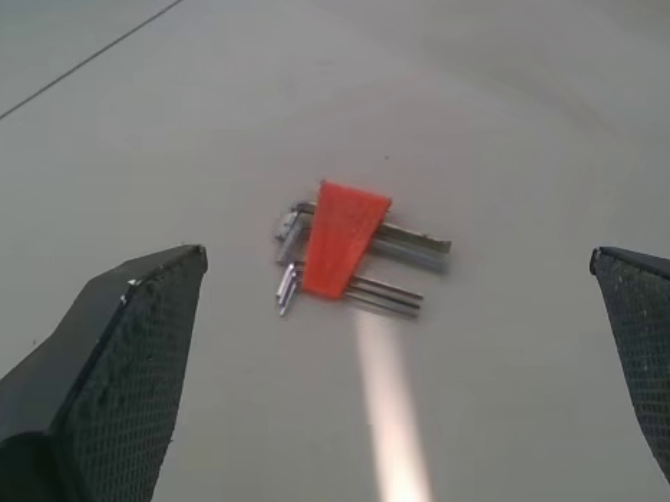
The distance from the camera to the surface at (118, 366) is 68 mm.
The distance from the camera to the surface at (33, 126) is 260 mm.
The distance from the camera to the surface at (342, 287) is 212 mm.
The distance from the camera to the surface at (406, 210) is 236 mm.
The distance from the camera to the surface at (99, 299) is 74 mm.
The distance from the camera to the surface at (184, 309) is 93 mm.
